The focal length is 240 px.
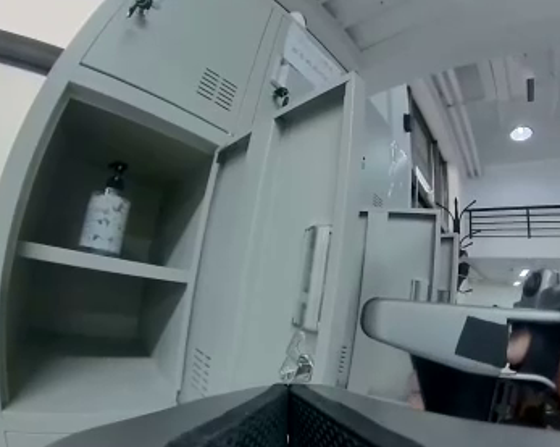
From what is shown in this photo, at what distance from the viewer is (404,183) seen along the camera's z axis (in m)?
1.188

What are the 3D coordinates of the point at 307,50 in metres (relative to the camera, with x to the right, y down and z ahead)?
(0.070, -0.466, 0.600)

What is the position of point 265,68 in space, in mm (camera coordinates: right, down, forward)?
(-31, -332, 490)

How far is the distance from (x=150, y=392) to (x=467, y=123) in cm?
638.8

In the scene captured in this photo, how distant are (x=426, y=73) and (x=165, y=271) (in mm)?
1919

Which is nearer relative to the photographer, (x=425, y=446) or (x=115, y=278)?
(x=425, y=446)

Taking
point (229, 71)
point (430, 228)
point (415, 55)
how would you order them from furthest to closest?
point (415, 55) → point (430, 228) → point (229, 71)

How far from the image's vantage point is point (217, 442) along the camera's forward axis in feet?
0.172

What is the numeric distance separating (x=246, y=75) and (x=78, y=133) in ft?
1.055

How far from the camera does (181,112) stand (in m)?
0.358

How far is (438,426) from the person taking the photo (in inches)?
2.07

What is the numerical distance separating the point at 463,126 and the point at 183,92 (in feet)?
20.308

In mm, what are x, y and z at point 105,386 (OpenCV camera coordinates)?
(-287, 251, 289)

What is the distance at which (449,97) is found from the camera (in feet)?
13.344

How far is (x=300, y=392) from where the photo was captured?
8.7 centimetres

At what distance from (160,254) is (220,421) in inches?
21.89

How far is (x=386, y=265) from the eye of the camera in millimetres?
493

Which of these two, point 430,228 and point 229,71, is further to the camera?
point 430,228

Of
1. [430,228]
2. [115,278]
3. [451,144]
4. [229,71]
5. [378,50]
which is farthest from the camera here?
[451,144]

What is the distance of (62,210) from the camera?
0.457 metres

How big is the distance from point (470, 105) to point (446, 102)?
1.925 ft

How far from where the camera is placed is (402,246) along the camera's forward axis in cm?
49.3

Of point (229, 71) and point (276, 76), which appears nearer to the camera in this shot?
point (229, 71)
